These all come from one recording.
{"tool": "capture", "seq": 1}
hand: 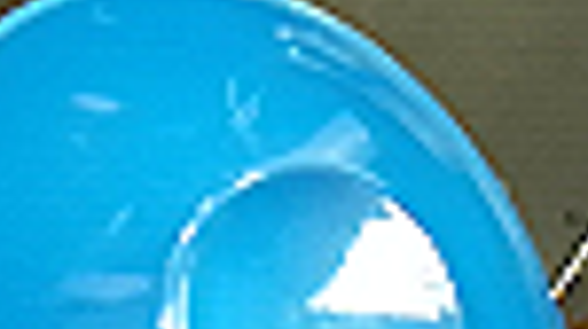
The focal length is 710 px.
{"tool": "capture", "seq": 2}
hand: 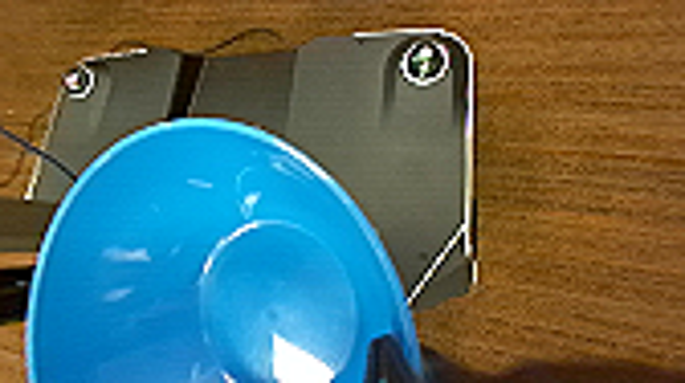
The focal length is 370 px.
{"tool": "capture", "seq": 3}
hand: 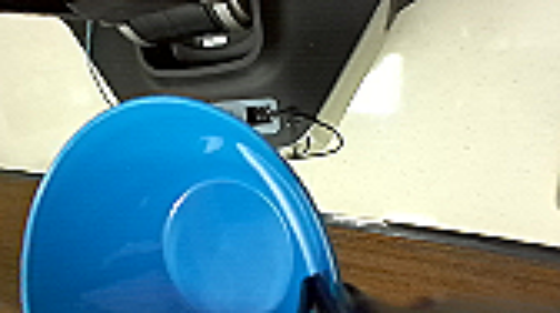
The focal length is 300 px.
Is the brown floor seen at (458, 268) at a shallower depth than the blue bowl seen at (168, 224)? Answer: no
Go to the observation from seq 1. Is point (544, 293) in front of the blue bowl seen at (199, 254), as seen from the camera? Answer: yes
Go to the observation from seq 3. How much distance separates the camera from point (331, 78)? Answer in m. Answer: By my estimate, point (331, 78) is 0.386 m from the camera.
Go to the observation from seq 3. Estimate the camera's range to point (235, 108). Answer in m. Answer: Point (235, 108) has a depth from the camera of 0.444 m.
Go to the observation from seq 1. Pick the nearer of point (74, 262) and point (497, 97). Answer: Of point (74, 262) and point (497, 97), nearest the camera position is point (74, 262).
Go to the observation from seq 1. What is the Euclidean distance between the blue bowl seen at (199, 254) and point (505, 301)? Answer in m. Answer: The 3D distance between the blue bowl seen at (199, 254) and point (505, 301) comes to 0.101 m.
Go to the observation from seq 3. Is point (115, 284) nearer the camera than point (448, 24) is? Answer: yes
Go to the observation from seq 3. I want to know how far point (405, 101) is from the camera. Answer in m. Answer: The image puts point (405, 101) at a depth of 0.680 m.
